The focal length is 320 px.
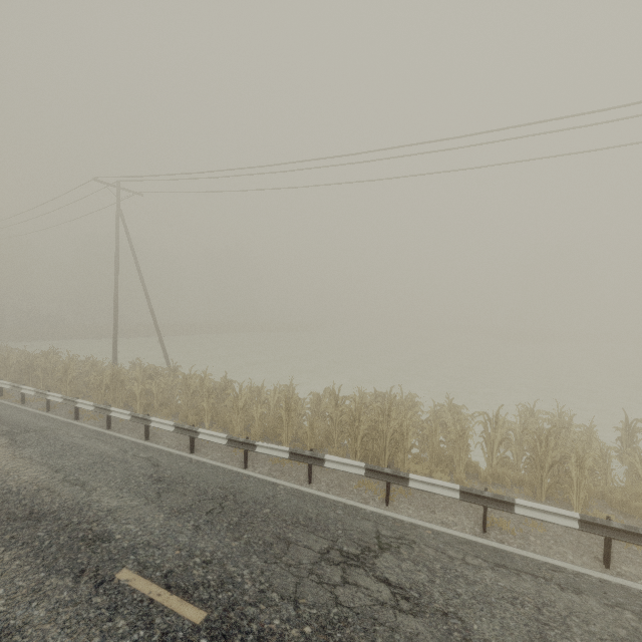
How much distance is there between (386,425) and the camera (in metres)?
9.21

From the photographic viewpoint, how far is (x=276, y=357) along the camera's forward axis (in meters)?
32.4

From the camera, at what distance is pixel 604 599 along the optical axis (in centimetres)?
498

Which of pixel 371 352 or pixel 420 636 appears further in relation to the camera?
pixel 371 352

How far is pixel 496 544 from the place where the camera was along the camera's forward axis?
6.15m

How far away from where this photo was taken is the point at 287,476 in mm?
8625

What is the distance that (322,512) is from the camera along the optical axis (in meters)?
6.91

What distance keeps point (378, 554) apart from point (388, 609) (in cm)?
109

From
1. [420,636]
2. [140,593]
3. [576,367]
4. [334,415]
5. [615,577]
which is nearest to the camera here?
[420,636]

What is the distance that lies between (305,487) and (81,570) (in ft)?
14.6

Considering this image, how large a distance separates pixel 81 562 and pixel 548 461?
386 inches

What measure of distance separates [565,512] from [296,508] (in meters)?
5.17

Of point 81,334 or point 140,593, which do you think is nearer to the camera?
point 140,593

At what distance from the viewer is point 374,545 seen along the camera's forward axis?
5957 mm

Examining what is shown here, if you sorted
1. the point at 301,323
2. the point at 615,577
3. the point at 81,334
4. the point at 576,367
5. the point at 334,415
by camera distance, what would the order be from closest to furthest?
the point at 615,577 → the point at 334,415 → the point at 576,367 → the point at 81,334 → the point at 301,323

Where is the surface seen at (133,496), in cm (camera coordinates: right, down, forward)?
(-420, 393, 721)

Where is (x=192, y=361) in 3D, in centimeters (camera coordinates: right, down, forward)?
(-1171, 369, 2916)

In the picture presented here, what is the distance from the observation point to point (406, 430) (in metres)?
8.91

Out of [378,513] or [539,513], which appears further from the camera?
[378,513]
